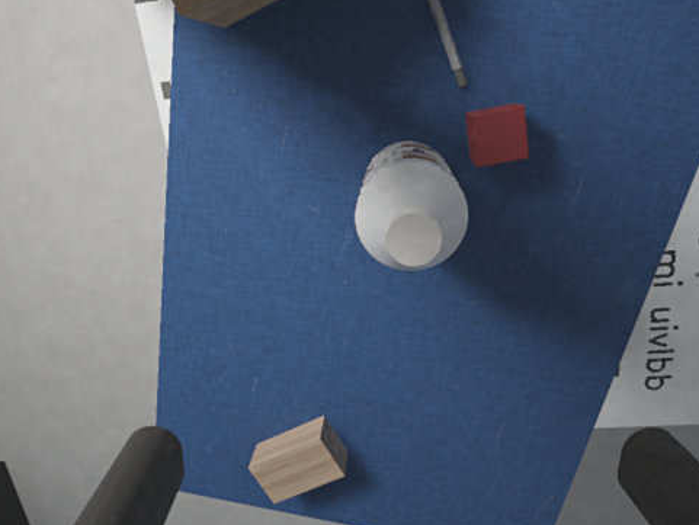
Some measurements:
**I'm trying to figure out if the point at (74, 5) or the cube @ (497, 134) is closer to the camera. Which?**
cube @ (497, 134)

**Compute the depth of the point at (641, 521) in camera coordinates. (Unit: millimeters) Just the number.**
1338

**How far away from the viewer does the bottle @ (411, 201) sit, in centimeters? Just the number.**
29.7

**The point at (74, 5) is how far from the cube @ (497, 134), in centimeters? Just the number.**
101.5

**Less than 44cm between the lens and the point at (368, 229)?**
yes

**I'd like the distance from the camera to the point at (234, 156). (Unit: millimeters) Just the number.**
428

